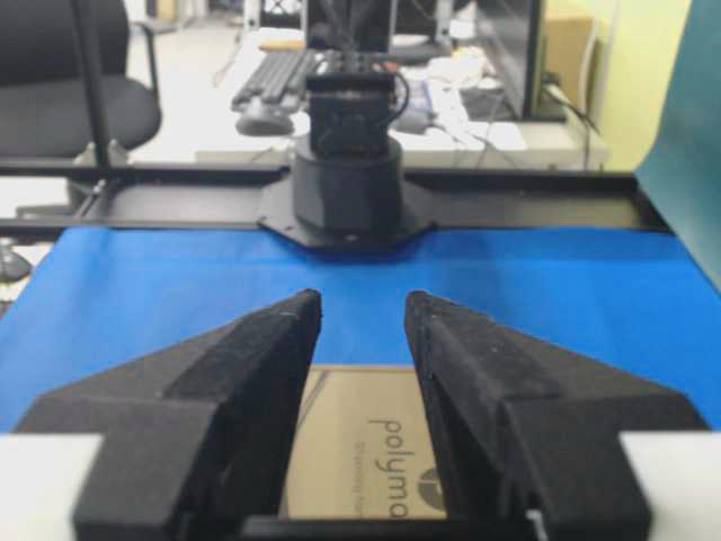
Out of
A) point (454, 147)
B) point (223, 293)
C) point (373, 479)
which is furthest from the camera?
point (454, 147)

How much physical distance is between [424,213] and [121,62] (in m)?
1.022

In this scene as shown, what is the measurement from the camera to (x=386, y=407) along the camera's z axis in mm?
380

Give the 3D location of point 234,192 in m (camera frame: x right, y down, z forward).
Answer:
(-0.105, -0.077, 0.633)

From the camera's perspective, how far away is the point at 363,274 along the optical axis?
0.502m

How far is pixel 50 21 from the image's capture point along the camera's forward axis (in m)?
1.295

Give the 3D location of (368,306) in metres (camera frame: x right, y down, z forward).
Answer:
(0.008, 0.016, 0.466)

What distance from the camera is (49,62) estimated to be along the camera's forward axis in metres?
1.340

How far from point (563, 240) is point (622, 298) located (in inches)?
3.37

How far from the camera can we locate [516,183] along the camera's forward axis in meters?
0.640

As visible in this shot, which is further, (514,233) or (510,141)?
(510,141)

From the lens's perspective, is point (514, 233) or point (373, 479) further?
point (514, 233)

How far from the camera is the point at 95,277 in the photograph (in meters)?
0.492

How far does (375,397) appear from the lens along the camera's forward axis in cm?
38.6

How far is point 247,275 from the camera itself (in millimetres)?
498

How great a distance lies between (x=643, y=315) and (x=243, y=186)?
34.9 cm

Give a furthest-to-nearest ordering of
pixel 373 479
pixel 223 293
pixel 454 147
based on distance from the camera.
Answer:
pixel 454 147, pixel 223 293, pixel 373 479

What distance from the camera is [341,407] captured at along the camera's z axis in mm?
379

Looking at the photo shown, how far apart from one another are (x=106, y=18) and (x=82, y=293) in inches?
39.44

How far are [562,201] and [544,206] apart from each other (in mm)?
24

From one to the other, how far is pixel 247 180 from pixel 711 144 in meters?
0.372

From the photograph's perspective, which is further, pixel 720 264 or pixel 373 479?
pixel 720 264

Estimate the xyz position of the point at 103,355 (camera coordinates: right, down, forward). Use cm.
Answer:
(-14.4, 4.2, 41.6)
